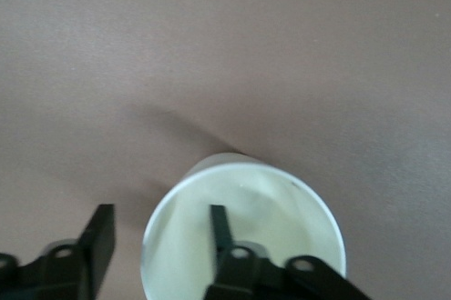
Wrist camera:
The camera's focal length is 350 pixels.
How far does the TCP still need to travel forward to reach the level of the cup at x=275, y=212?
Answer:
1.1 in
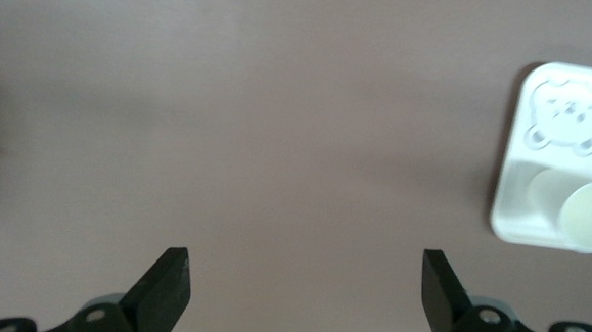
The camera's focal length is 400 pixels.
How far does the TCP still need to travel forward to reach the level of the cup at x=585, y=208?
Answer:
9.8 in
